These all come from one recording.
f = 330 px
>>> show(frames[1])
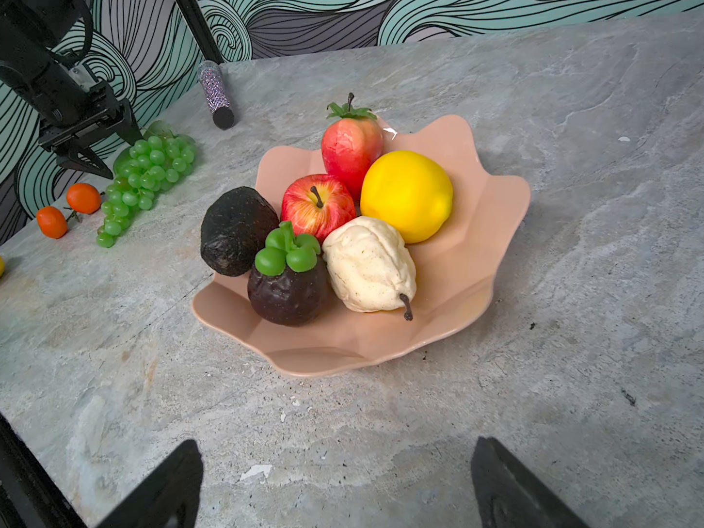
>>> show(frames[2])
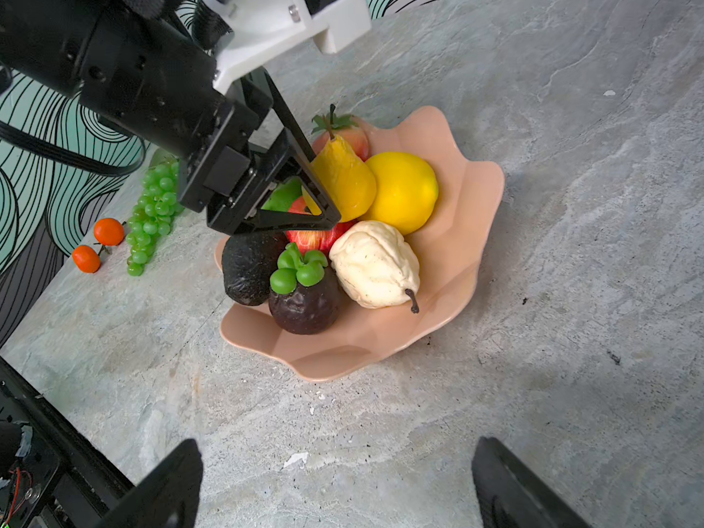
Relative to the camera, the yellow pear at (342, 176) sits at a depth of 238 mm.
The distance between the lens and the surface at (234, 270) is 263 mm.
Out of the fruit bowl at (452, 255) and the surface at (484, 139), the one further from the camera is the surface at (484, 139).
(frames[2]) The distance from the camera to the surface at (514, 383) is 226 mm.
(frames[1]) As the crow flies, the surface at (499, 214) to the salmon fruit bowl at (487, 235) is 15 mm.
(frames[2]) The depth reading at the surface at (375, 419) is 247 mm.
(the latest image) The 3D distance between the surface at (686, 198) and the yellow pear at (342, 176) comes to 244 mm.
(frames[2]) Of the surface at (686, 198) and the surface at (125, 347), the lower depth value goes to the surface at (686, 198).
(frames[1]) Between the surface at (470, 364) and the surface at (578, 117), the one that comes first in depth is the surface at (470, 364).
